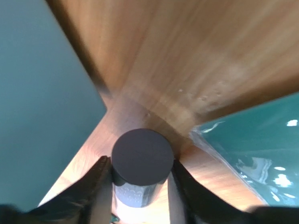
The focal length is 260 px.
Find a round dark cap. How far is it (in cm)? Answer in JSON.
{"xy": [142, 154], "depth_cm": 12.7}
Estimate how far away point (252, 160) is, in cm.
10.3
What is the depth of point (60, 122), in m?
0.10
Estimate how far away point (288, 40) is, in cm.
6.2
